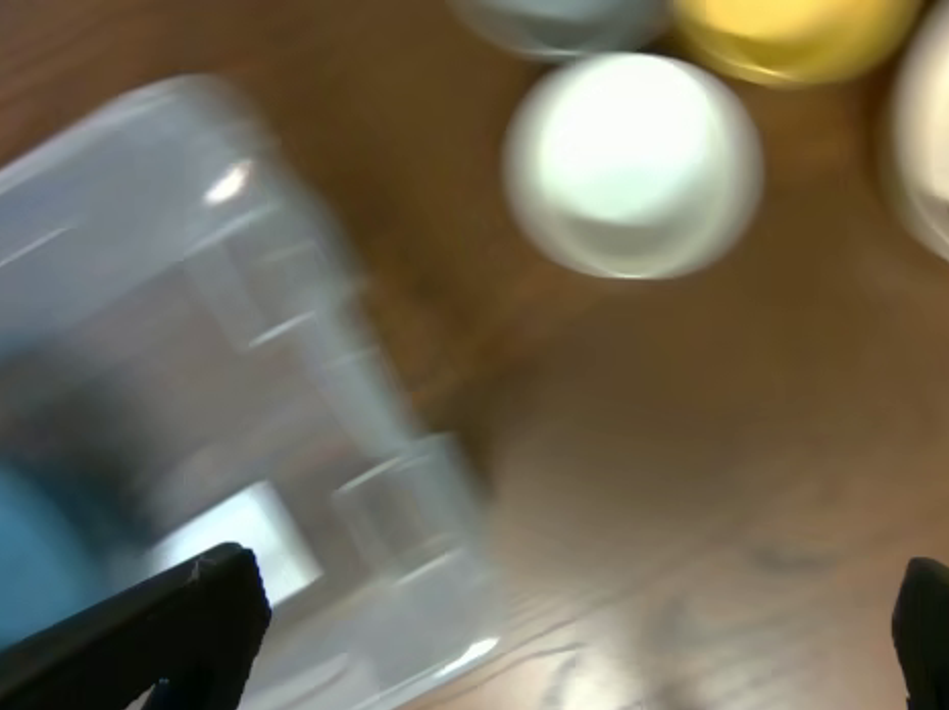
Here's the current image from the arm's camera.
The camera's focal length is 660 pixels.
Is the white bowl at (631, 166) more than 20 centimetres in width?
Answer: no
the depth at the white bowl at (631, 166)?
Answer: 39.2 centimetres
